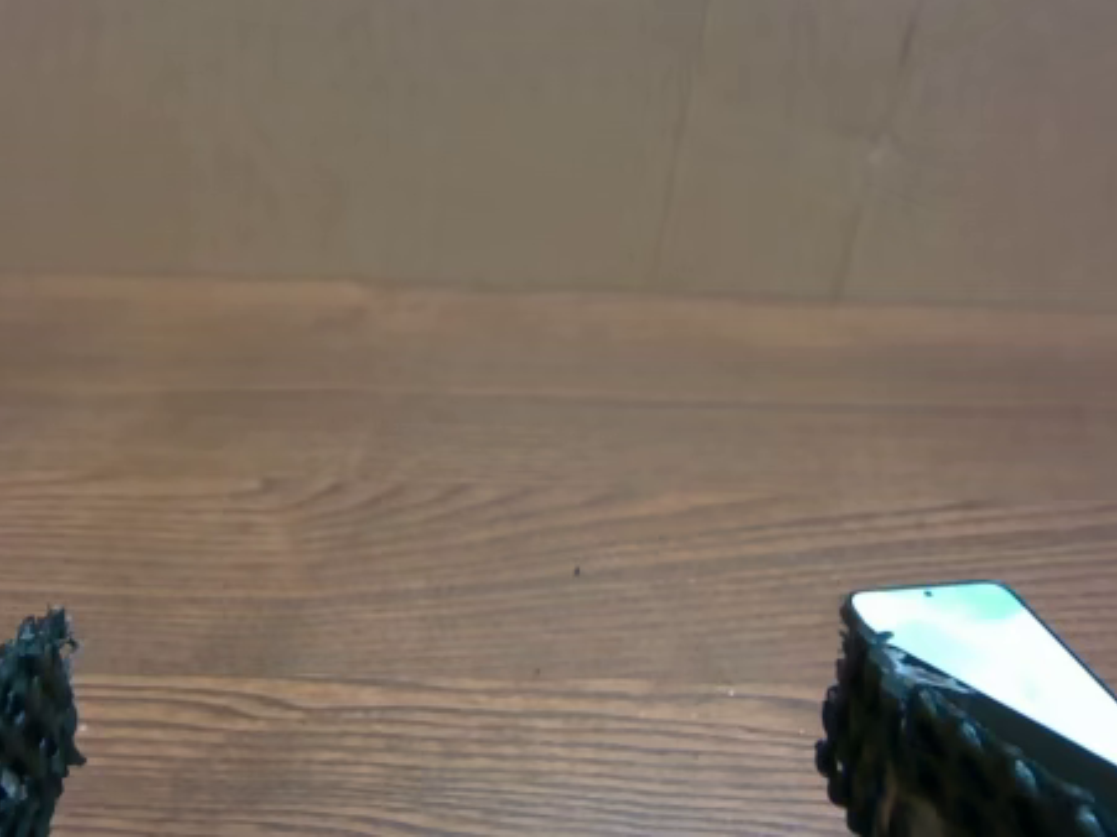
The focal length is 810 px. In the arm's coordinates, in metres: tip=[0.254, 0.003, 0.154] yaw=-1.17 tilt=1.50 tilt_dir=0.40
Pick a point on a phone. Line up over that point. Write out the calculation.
Phone: pixel (1006, 664)
Going straight down, the gripper lands: below the picture
Offset right in the picture ~ 0.220 m
Offset up in the picture ~ 0.147 m
Picture right, in the arm's axes = (cos(yaw), sin(yaw)) = (cos(-1.17), sin(-1.17)) = (0.390, -0.921)
Picture up, in the arm's axes = (-sin(yaw), cos(yaw)) = (0.921, 0.390)
Move = offset right * picture right + offset up * picture up = 0.220 * (0.390, -0.921) + 0.147 * (0.921, 0.390) = (0.221, -0.145) m
Target = tip + move = (0.254, 0.003) + (0.221, -0.145) = (0.475, -0.142) m
Distance to move = sqrt(0.221**2 + (-0.145)**2) = 0.264 m
Lined up before the move (within 0.02 m)? 0.264 >= 0.02, so no
